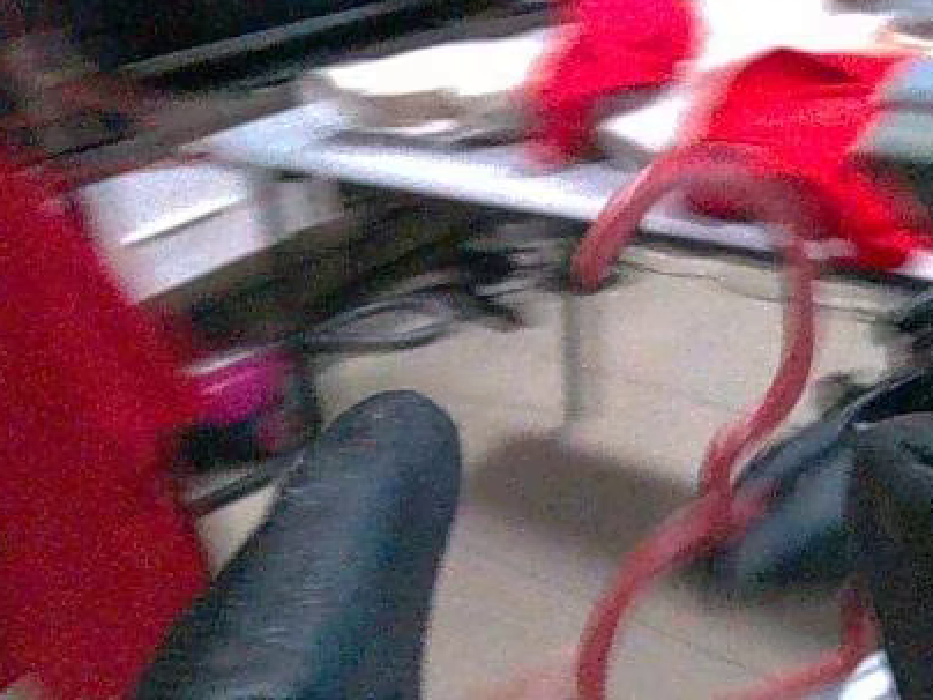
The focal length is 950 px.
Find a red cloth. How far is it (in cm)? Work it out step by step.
Pixel: (631, 26)
Endpoints: (536, 68), (675, 68)
Size in the image = 675 - 536 = 139 px
Actual size ~ 12.3 cm
Distance from the camera = focal length * actual size / size in the image = 950 * 12.3 / 139 = 84.1 cm
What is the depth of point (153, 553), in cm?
89.2
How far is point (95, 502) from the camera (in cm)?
84.9
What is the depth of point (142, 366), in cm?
83.1
